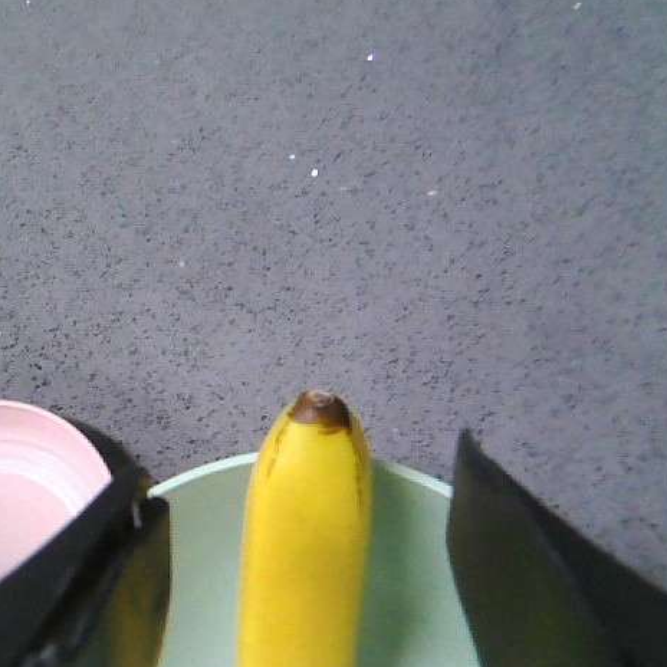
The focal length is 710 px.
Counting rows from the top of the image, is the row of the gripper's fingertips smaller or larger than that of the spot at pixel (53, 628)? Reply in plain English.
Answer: The row number is smaller for the gripper's fingertips.
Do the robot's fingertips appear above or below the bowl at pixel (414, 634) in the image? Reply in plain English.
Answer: The robot's fingertips appear above the bowl at pixel (414, 634) in the image.
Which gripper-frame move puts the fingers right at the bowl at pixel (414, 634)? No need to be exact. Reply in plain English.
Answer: 4 centimeters to the right, 13 centimeters down and 11 centimeters forward, relative to the hand.
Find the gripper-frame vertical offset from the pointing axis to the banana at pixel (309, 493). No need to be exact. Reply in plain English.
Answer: The TCP, moving up or down in gripper coordinates to center on the banana at pixel (309, 493), needs to go 4 centimeters down.
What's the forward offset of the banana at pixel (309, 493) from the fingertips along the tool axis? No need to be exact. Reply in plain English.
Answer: Around 6 centimeters forward.
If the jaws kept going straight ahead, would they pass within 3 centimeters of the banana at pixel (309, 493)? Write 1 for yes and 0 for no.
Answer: 0
